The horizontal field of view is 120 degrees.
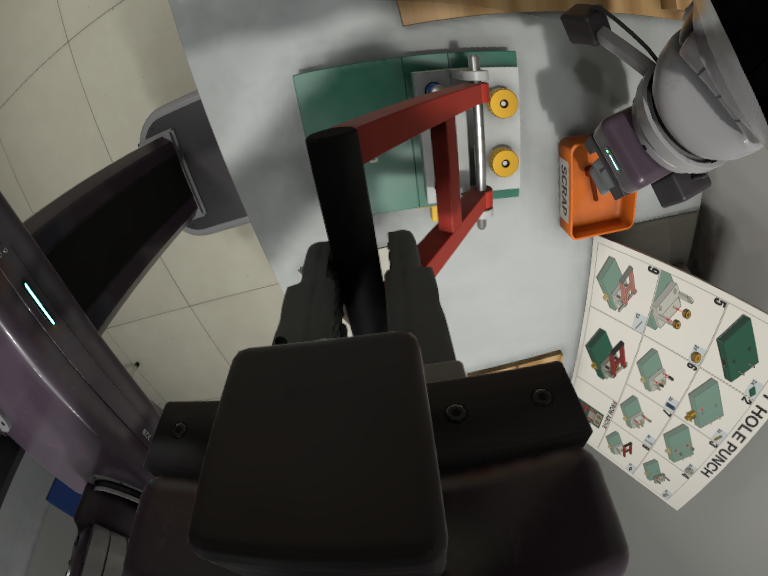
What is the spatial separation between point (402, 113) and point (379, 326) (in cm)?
9.0

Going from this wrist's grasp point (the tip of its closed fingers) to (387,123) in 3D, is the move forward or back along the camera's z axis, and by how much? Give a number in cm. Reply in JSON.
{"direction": "back", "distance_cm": 2.7}

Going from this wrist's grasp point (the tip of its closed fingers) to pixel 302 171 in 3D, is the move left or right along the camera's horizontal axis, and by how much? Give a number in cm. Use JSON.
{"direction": "left", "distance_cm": 7.1}

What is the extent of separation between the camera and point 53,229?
405mm

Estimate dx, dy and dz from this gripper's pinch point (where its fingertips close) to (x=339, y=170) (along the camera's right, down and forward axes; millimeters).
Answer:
(-6, -27, -45)

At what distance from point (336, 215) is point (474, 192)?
0.168 meters

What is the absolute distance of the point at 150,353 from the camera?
1.577 m

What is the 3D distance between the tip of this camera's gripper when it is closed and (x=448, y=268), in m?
0.268

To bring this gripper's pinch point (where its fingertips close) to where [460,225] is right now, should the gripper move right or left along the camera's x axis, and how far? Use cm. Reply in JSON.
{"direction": "right", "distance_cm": 5.6}

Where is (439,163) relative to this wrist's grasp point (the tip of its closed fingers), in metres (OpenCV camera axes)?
(0.039, -0.058, 0.034)

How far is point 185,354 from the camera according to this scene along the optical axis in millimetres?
1583

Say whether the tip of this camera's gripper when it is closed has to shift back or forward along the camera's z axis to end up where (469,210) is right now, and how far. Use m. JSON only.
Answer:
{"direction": "forward", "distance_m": 0.078}

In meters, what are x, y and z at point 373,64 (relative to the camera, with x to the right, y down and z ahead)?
(-0.009, -0.181, 0.258)

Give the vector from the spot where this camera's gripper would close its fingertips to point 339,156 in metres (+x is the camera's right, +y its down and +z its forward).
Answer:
(-0.006, -0.031, -0.047)

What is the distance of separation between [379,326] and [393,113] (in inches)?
3.46

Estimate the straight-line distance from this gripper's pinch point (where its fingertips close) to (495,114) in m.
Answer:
0.191

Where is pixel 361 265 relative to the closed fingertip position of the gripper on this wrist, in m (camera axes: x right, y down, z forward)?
(0.000, 0.002, -0.023)

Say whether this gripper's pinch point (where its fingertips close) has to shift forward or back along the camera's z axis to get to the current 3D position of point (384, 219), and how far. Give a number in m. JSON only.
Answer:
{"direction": "forward", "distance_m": 0.216}

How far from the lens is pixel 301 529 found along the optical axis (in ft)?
0.108

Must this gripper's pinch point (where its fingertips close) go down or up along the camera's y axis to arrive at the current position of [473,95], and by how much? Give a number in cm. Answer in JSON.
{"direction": "up", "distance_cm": 11.0}
